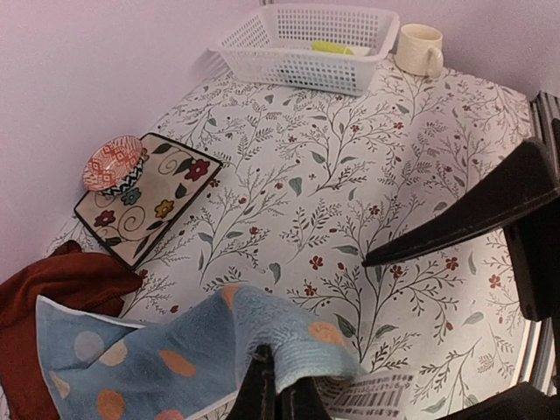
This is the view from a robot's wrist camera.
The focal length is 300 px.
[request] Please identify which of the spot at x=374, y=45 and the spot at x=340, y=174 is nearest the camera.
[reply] The spot at x=340, y=174 is nearer.
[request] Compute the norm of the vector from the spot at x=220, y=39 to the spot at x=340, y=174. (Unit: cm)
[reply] My estimate is 38.6 cm.
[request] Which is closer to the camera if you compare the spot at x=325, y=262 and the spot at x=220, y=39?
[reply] The spot at x=325, y=262 is nearer the lens.
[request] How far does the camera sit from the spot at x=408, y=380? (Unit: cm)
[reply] Approximately 6.9 cm.
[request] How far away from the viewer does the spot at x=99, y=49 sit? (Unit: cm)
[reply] Somewhere near 39.6 cm.
